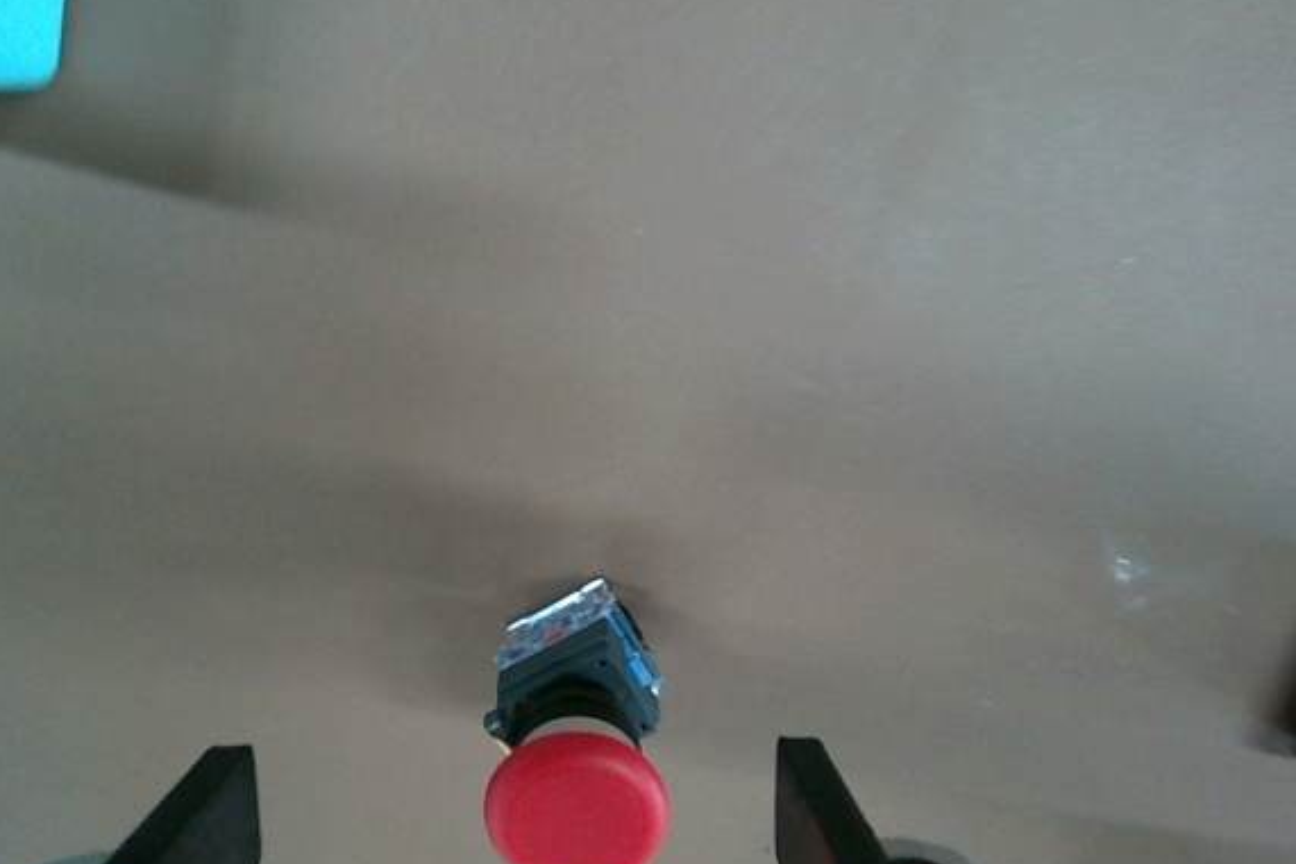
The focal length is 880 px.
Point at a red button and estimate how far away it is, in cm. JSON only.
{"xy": [577, 806], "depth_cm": 18.5}
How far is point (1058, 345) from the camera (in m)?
0.233
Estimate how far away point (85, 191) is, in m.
0.220
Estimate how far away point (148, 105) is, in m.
0.215
